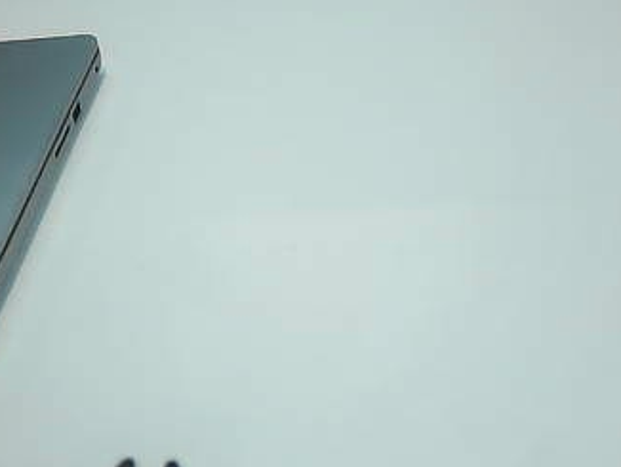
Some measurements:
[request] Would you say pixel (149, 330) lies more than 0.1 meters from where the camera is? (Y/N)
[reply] Y
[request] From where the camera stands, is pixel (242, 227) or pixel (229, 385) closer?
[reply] pixel (229, 385)
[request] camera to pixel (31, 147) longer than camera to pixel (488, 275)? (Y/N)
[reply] Y
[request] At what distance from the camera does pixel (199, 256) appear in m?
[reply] 0.339 meters
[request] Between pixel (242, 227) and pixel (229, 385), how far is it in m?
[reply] 0.082 meters
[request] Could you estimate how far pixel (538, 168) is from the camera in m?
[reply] 0.365 meters
